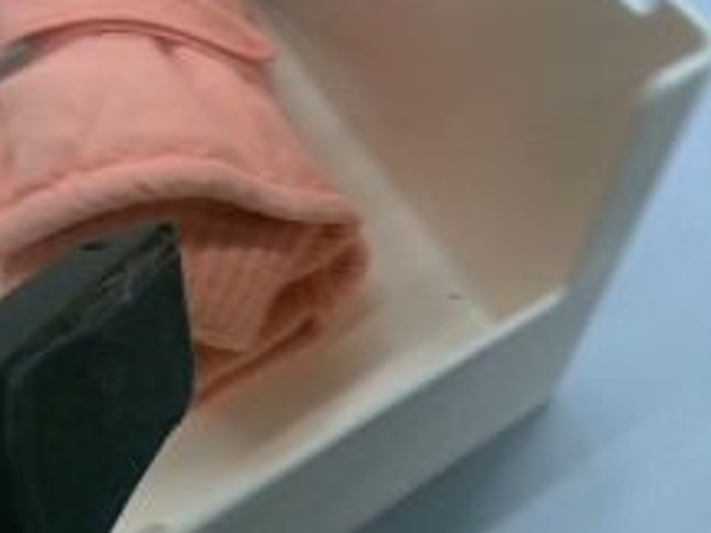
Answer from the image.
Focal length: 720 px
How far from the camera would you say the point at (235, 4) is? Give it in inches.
About 8.2in from the camera.

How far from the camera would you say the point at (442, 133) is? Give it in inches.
About 8.0in from the camera.

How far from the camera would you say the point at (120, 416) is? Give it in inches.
About 3.3in from the camera.

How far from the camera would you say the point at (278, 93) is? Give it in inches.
About 11.4in from the camera.

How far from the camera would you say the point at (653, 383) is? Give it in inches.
About 8.7in from the camera.

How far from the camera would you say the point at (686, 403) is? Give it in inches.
About 8.5in from the camera.

